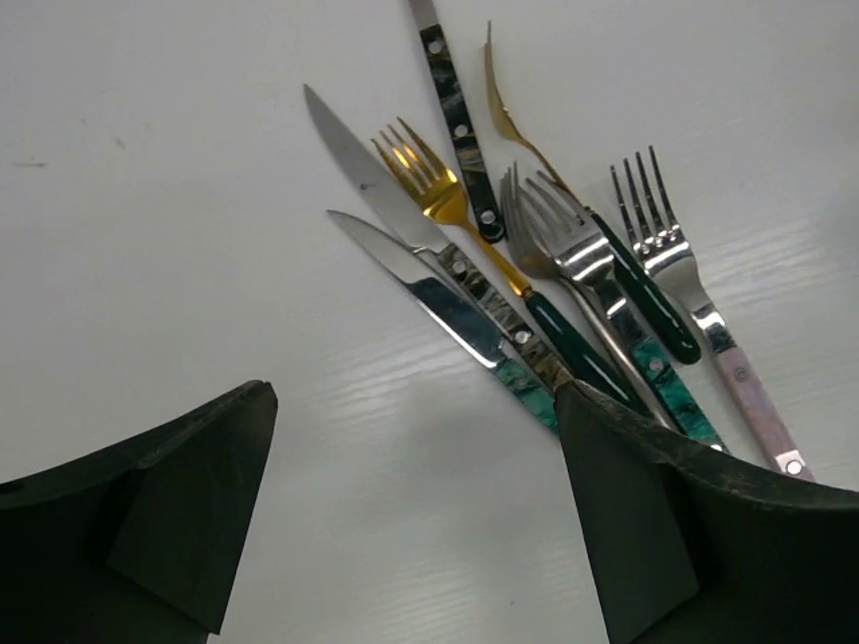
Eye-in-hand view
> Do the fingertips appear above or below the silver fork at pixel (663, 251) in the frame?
Below.
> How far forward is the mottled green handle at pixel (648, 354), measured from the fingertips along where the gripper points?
About 60 millimetres.
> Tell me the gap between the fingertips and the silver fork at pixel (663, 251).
About 159 millimetres.
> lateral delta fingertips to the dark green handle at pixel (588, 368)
Right: 79 millimetres.
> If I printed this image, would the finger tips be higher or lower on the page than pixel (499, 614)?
Higher.
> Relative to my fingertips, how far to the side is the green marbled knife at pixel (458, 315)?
Right: 18 millimetres.
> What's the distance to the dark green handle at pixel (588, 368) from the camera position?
About 246 millimetres.
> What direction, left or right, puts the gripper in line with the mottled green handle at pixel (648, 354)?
Right.
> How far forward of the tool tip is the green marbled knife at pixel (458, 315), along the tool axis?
About 87 millimetres.
